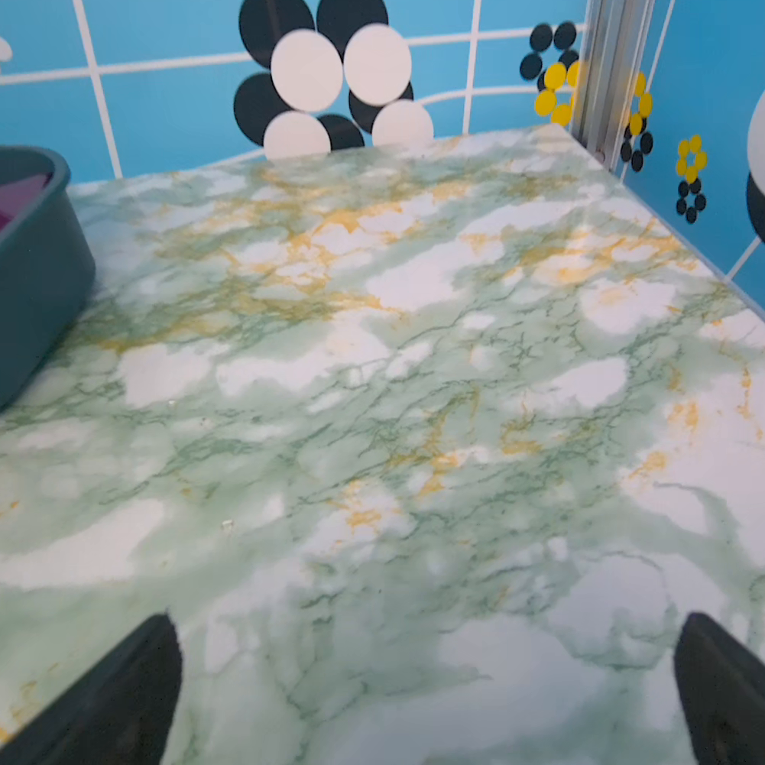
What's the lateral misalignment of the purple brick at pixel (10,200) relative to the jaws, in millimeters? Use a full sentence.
The left-right offset of the purple brick at pixel (10,200) with respect to the end effector is 201 mm to the left.

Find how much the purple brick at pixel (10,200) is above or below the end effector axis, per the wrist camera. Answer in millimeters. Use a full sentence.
Seen from the wrist camera, the purple brick at pixel (10,200) sits off the gripper axis vertically, at 37 mm up.

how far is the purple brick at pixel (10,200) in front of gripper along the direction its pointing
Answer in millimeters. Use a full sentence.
Looking down the gripper's axis, the fingertips are behind the purple brick at pixel (10,200) by 192 mm.

